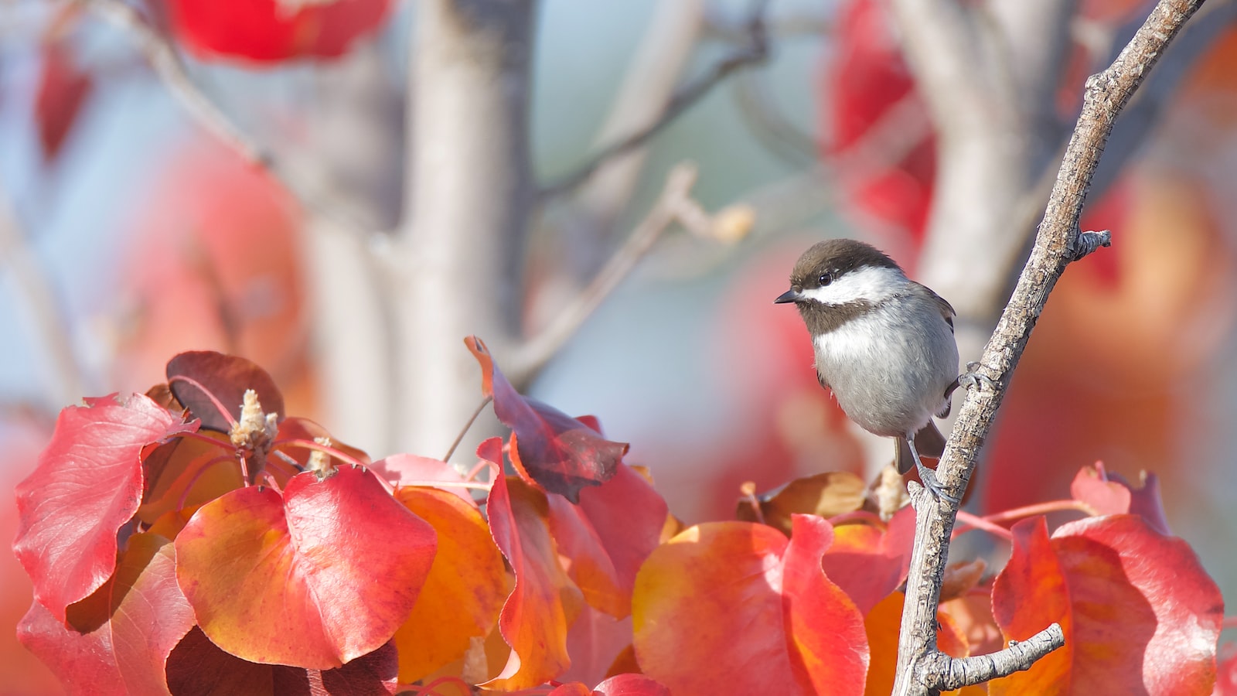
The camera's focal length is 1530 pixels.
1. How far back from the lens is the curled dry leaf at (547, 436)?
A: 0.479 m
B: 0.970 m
A
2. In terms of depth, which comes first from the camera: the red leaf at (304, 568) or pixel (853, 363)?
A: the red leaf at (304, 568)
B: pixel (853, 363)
A
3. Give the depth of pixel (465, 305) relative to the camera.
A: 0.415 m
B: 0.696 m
B
